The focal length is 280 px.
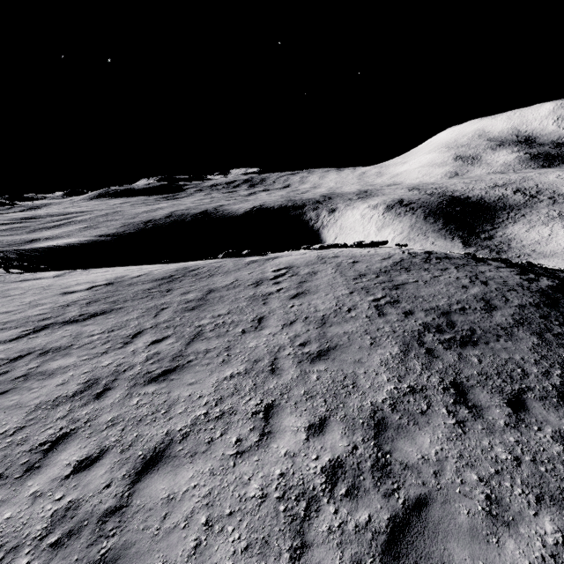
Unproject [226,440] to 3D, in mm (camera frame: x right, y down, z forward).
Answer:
(-1019, 2927, 5219)

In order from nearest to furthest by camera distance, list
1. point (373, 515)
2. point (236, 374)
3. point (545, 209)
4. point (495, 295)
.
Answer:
point (373, 515) → point (236, 374) → point (495, 295) → point (545, 209)

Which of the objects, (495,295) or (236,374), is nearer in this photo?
(236,374)

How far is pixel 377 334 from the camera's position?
8.32 meters

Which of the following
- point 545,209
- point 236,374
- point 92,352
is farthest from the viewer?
point 545,209

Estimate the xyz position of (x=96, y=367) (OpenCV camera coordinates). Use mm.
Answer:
(-5088, 2357, 7734)

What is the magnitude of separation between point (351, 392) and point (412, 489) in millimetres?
2110

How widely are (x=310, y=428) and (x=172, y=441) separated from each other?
102 inches

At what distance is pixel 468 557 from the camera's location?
11.3 feet

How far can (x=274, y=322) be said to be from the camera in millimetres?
9367

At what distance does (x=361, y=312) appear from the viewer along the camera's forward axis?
9.67 metres

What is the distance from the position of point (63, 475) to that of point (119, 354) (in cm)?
380

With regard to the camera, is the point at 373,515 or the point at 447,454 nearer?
the point at 373,515

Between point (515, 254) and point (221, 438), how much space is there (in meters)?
62.5

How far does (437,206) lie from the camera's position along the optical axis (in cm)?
7531

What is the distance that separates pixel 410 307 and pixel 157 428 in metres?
8.50

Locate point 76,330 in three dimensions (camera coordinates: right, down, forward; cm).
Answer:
(-733, 171, 1005)

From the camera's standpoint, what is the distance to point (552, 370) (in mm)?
6699

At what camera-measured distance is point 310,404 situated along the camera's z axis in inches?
233

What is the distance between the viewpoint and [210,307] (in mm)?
10938

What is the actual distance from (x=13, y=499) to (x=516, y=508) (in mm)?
7569

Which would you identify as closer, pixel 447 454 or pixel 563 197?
pixel 447 454

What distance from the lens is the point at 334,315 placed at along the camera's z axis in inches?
376
